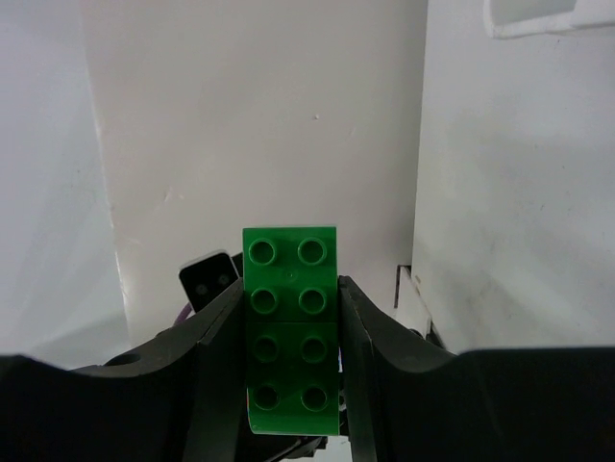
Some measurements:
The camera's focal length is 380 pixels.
- camera to the spot at pixel [594, 142] distance pls
Reply in plain English.
- Looks like 21.5 cm.
- What is the distance between the camera and the spot at pixel [86, 193]? Reply in plain English.
- Around 72.7 cm.
- I need to know which is nearer the camera, the spot at pixel [334, 35] or the spot at pixel [115, 337]. Reply in plain English.
- The spot at pixel [334, 35], I think.
